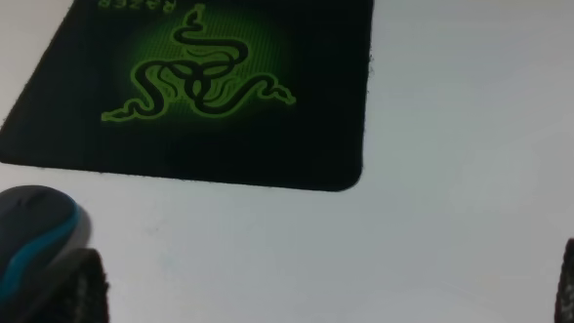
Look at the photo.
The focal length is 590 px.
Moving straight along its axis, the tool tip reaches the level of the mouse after 9.4 inches.
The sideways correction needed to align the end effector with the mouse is 6.7 inches left.
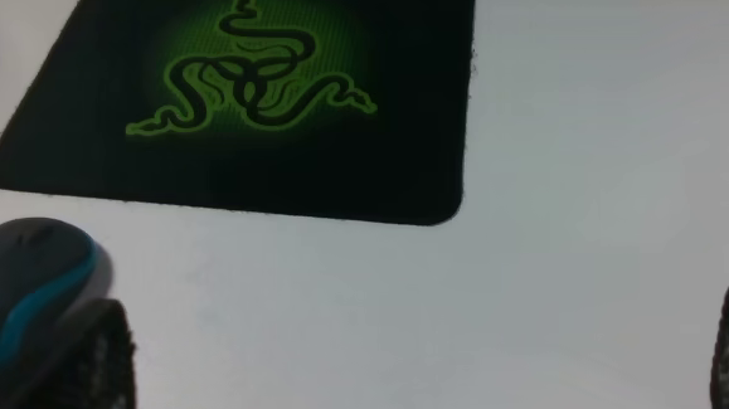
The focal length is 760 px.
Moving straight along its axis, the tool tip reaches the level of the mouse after 9.4 inches.
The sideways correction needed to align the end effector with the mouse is 6.8 inches left.
